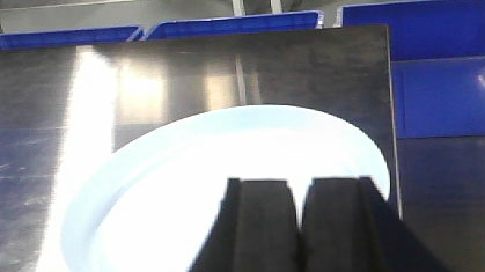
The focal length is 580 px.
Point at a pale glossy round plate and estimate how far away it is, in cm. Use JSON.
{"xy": [138, 221], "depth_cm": 34.7}
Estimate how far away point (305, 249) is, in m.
0.094
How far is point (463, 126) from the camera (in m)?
1.120
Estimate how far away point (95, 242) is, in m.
0.327
